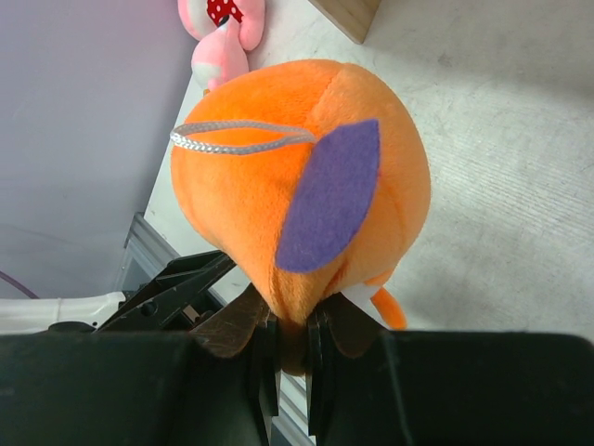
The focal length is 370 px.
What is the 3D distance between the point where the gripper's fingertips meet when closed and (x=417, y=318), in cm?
31.0

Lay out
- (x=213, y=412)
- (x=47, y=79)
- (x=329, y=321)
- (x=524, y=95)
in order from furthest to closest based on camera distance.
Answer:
(x=47, y=79), (x=524, y=95), (x=329, y=321), (x=213, y=412)

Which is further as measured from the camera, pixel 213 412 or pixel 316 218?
pixel 316 218

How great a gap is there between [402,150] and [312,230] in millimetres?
40

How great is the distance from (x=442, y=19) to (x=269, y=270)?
1.449 feet

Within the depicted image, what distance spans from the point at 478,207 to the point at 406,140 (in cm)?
30.8

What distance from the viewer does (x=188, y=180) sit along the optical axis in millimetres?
120

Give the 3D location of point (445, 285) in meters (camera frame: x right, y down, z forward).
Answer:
(0.163, 0.069, 0.394)

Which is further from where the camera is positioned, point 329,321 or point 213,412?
point 329,321

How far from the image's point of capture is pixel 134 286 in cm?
79.2

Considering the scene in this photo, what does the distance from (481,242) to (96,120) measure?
654mm

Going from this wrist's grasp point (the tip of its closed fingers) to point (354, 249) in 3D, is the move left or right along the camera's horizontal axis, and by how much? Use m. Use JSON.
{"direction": "right", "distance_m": 0.020}

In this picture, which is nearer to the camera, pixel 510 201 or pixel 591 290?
pixel 591 290

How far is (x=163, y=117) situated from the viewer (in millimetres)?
745

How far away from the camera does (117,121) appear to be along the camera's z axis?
2.246 feet

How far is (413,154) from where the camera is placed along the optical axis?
116 mm

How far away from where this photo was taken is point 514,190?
0.36 metres

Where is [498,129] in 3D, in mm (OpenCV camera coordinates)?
(210, -95, 373)

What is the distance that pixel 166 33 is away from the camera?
0.68 meters

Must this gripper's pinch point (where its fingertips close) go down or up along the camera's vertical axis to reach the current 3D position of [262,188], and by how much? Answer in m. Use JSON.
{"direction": "up", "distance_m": 0.028}

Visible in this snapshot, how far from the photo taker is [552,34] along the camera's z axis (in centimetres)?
35.0

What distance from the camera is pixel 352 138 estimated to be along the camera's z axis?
0.11m

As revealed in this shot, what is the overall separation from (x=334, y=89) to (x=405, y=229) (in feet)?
0.16

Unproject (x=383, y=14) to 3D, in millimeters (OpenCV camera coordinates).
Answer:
(114, -266, 465)

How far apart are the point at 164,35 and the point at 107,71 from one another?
0.13m

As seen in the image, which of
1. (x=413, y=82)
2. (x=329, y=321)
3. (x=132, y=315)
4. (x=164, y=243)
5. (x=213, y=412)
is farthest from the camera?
(x=164, y=243)

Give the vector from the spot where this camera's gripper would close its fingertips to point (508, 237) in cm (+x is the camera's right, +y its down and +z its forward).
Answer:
(21.5, -0.3, 21.1)
